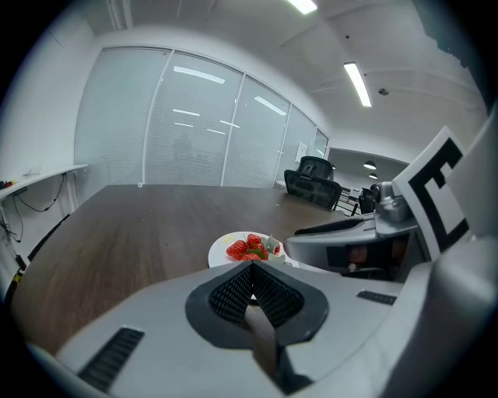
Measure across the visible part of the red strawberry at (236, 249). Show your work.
Real span ≈ 3.1 cm
Edges: (231, 256), (243, 241)
Span in pixels = sqrt((243 - 231)^2 + (256 - 241)^2) = 19 px
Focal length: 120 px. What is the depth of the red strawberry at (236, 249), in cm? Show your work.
Distance = focal length * real span / span in pixels = 120 * 3.1 / 19 = 19.6 cm
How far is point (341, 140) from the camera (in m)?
2.686
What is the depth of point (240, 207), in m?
0.439
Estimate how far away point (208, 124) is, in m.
1.374
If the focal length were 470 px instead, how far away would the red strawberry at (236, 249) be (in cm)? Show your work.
Distance = focal length * real span / span in pixels = 470 * 3.1 / 19 = 76.7 cm
